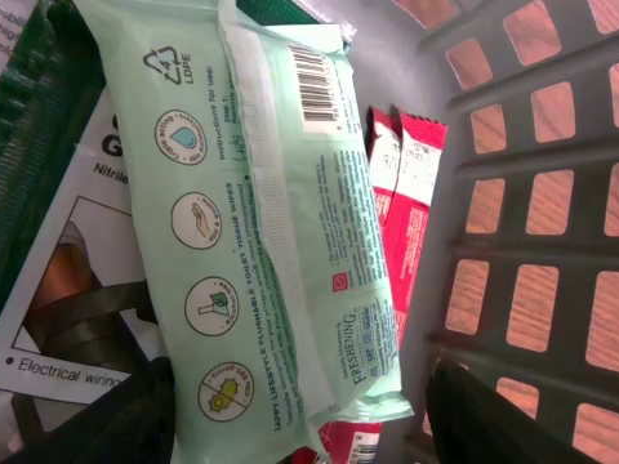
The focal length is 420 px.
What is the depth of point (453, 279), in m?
0.153
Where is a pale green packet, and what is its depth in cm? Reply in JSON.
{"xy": [209, 270], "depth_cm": 9.7}
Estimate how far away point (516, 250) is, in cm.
13.7
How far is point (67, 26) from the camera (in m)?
0.101
